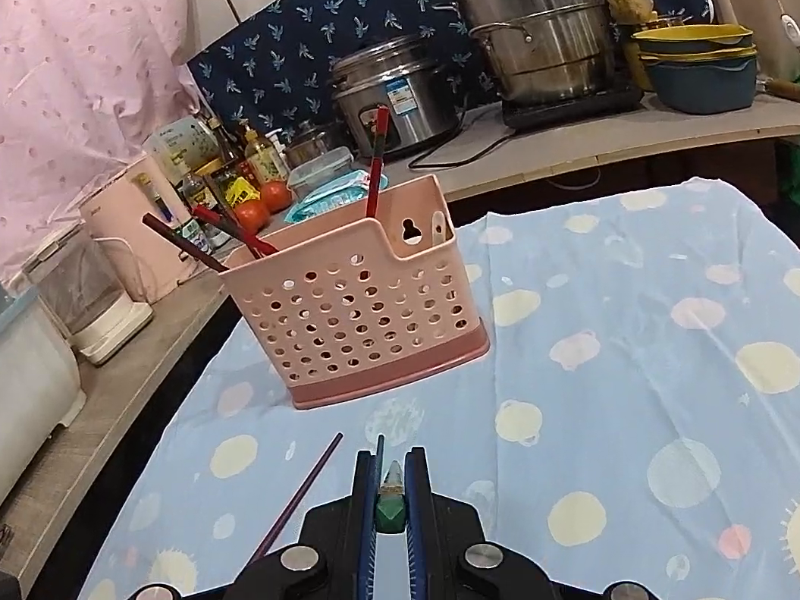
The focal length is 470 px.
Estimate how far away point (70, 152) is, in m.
0.779
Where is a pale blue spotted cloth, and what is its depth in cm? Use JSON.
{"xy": [678, 413], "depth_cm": 26.2}
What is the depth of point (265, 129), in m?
1.294
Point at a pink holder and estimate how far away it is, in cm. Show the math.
Location: (353, 310)
Edge pixels: (258, 339), (463, 261)
Span in the image = √((463 - 258)² + (339 - 261)²) = 219 px
Actual span ≈ 17.8 cm
Distance from the camera = focal length · actual span / span in the image = 470 · 17.8 / 219 = 38.2 cm
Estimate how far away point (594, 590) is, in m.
0.204
